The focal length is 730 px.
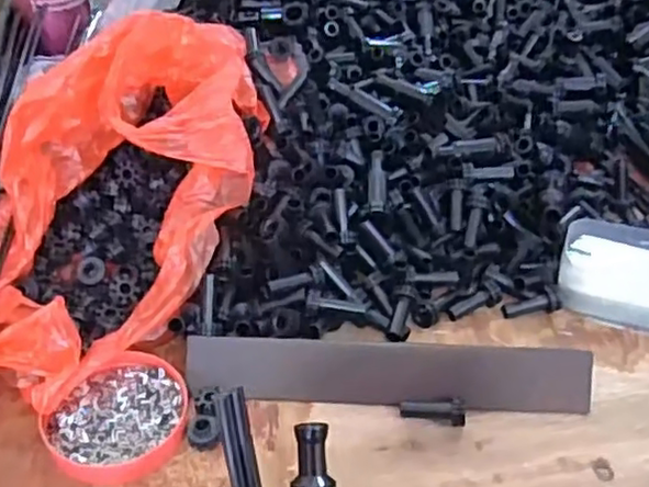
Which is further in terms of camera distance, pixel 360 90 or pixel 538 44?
pixel 538 44

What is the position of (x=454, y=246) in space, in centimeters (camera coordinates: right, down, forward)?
(9.1, 0.2, 52.0)

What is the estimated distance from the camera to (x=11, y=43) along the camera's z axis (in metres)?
0.625

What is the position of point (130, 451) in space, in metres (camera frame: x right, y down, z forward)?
(-0.108, 0.116, 0.400)

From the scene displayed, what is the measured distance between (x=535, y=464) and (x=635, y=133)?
1.168ft

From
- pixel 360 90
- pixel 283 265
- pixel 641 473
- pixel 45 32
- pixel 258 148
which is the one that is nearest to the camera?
pixel 641 473

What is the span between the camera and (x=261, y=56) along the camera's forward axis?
588 millimetres

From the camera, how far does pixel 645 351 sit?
477 millimetres

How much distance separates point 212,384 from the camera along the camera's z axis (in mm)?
429

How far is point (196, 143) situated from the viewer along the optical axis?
18.86 inches

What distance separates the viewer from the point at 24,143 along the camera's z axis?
489 mm

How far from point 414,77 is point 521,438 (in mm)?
329

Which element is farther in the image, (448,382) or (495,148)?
(495,148)

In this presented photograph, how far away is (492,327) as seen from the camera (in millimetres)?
488

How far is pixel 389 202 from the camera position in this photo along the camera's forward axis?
0.517m

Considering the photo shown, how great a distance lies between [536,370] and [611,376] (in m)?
0.057

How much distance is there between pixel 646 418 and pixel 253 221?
0.274 metres

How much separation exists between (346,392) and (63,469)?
0.545 ft

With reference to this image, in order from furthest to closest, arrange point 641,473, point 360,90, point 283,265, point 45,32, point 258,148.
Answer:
point 45,32 → point 360,90 → point 258,148 → point 283,265 → point 641,473

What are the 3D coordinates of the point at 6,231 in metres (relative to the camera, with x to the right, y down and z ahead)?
(-0.208, -0.007, 0.477)

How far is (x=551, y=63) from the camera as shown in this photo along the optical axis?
27.94 inches

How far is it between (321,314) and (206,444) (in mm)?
109

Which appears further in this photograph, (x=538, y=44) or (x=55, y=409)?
(x=538, y=44)
